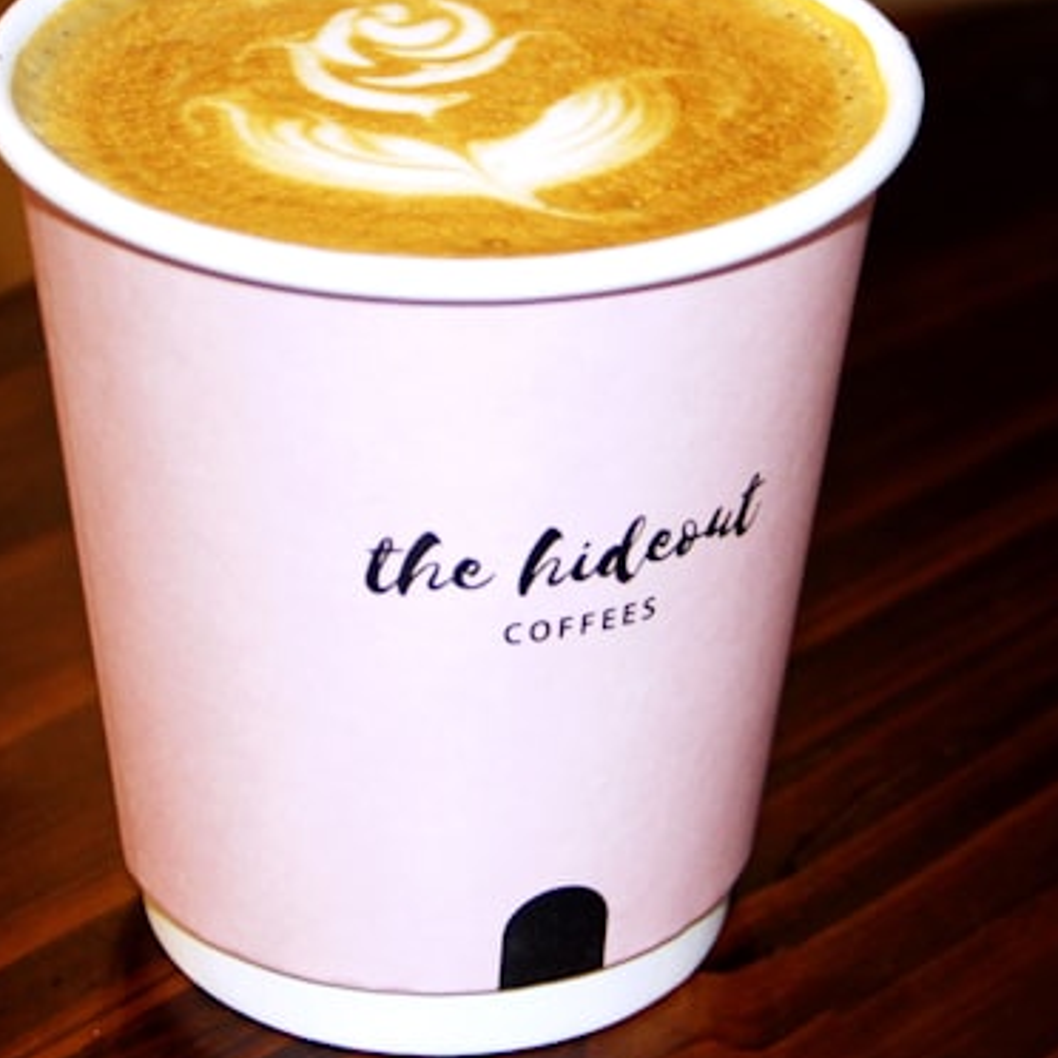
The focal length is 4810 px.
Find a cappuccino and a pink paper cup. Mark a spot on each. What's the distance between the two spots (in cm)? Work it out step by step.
Cappuccino: at (447, 81), depth ≈ 49.2 cm
Pink paper cup: at (439, 561), depth ≈ 45.0 cm
Difference across the image ≈ 4.6 cm
Depth difference = 49.2 − 45.0 = 4.2 cm
Total distance = √(difference across the image² + depth difference²) = √(4.6² + 4.2²) = 6.2 cm
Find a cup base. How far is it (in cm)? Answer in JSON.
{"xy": [439, 1008], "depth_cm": 47.1}
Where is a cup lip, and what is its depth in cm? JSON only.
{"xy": [442, 268], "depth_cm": 42.9}
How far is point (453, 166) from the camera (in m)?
0.474
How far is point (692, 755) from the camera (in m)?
0.474
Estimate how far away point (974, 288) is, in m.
0.610
